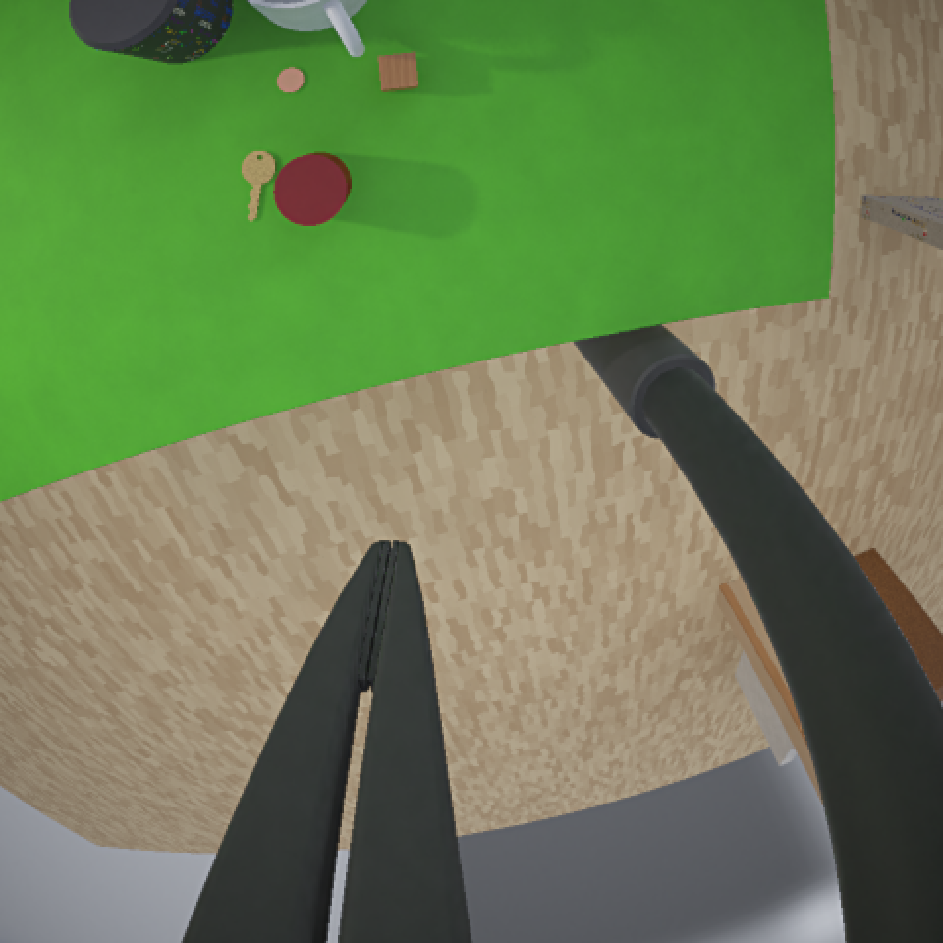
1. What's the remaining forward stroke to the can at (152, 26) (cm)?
18.7
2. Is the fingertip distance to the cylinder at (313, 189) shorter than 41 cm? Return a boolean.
true
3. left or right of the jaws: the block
left
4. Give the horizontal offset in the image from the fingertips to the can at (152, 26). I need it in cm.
left: 15.3
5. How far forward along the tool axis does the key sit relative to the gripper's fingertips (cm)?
29.8
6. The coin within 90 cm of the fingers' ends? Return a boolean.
true
